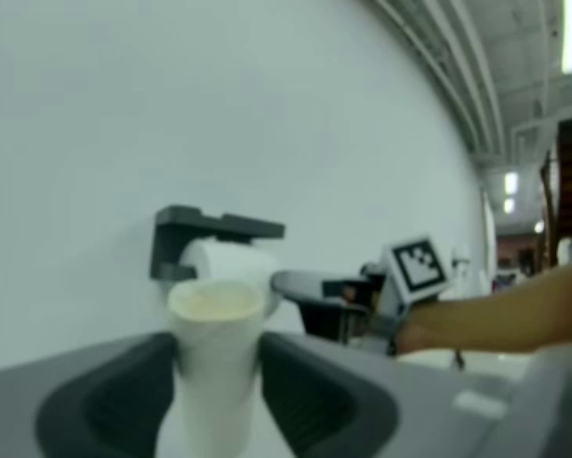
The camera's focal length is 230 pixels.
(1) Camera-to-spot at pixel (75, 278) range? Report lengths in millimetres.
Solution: 223 mm
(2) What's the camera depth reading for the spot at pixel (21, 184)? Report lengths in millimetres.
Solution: 175 mm
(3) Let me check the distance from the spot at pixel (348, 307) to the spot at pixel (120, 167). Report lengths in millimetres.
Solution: 344 mm
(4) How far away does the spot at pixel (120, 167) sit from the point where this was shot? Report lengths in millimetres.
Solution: 270 mm
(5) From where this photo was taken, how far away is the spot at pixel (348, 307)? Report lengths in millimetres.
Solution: 255 mm
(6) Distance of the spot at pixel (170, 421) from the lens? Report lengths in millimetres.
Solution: 294 mm
